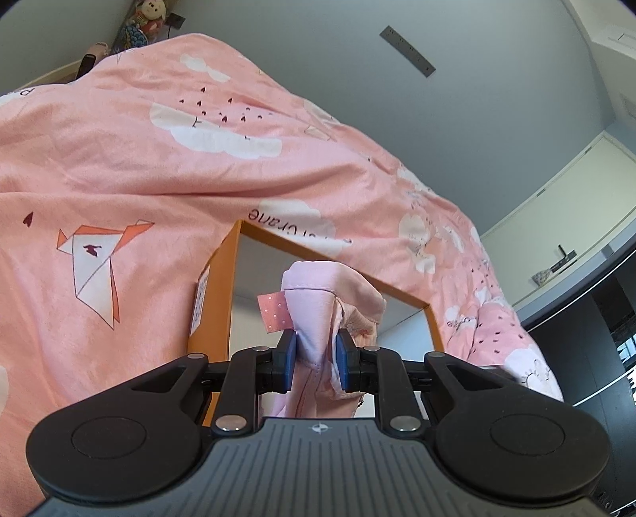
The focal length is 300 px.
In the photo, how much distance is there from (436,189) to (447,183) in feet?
0.36

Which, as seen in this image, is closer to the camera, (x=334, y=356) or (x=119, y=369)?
(x=334, y=356)

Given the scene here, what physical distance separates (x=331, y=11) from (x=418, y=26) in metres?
0.55

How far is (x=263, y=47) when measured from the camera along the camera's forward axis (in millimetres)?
1459

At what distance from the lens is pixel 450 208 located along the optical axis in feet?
4.27

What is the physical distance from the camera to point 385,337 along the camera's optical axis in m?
0.46

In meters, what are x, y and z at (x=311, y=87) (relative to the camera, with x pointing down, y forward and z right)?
(-1.153, 1.674, -0.052)

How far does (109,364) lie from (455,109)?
2.27 metres

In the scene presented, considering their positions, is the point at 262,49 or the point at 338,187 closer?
the point at 338,187

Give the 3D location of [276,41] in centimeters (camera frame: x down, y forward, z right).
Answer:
(-138.3, 143.5, -26.7)

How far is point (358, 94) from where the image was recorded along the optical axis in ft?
5.61

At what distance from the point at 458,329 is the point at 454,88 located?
1.77 m

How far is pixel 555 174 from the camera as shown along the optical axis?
2037mm

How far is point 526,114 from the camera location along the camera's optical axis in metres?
1.69

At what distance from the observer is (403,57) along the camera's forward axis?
4.954 feet

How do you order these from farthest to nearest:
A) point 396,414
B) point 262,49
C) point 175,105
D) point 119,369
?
point 262,49, point 175,105, point 119,369, point 396,414

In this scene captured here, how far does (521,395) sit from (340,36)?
1.99 metres

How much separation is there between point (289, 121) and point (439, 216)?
0.86 m

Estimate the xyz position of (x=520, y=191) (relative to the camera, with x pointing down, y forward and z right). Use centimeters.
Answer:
(-68.0, 221.1, 184.0)

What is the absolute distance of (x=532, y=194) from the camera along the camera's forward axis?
2222 mm

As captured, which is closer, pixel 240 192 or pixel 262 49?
pixel 240 192

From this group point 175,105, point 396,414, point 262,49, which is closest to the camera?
point 396,414

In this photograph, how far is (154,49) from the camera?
47.8 centimetres
